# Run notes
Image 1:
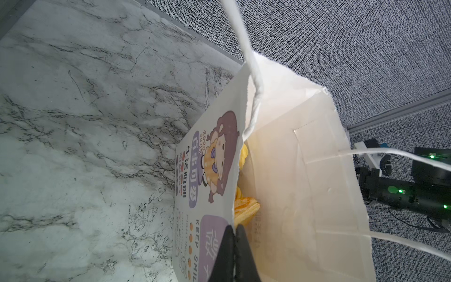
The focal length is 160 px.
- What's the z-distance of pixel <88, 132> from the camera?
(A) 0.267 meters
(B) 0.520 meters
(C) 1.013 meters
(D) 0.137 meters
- (A) 0.267 meters
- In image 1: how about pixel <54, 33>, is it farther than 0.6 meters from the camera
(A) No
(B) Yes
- (A) No
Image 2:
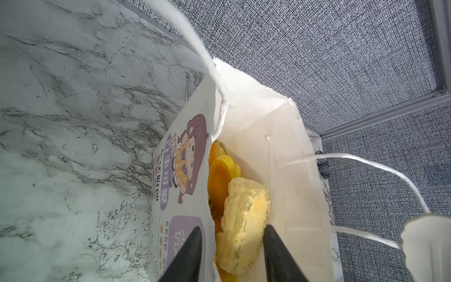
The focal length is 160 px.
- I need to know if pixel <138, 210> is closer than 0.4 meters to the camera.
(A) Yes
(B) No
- (A) Yes
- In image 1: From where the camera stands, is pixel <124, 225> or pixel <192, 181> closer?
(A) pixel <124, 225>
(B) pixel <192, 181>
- (B) pixel <192, 181>
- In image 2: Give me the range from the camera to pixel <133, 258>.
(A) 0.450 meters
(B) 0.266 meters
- (B) 0.266 meters
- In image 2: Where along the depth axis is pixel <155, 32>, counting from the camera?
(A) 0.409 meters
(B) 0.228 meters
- (A) 0.409 meters
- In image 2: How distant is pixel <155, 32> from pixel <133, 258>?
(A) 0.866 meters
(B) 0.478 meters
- (B) 0.478 meters
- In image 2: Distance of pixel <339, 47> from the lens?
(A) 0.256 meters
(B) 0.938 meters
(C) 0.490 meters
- (C) 0.490 meters
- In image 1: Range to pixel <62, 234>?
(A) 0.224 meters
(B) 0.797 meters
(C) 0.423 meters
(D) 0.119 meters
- (A) 0.224 meters
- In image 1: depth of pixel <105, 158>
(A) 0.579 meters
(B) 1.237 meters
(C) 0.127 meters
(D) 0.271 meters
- (D) 0.271 meters
